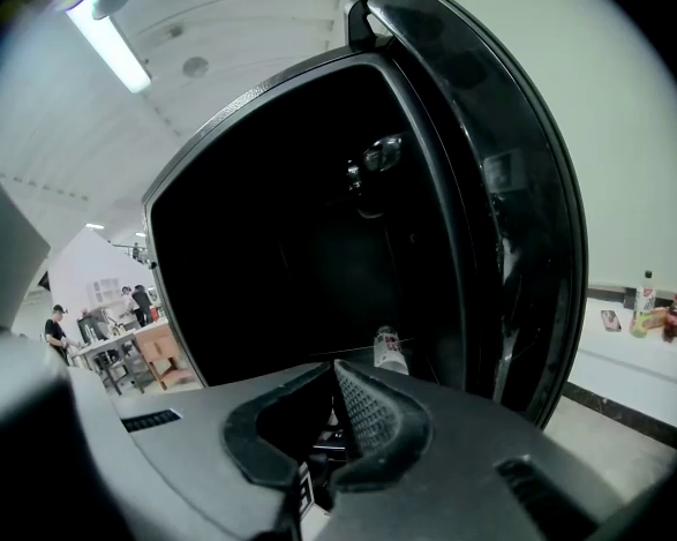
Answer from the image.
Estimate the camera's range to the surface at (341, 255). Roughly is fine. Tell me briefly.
Roughly 0.45 metres from the viewpoint.
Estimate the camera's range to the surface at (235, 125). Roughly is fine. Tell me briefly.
Roughly 0.13 metres from the viewpoint.
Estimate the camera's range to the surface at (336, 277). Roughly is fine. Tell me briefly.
Roughly 0.46 metres from the viewpoint.
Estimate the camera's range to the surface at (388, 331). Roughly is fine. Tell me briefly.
Roughly 0.43 metres from the viewpoint.
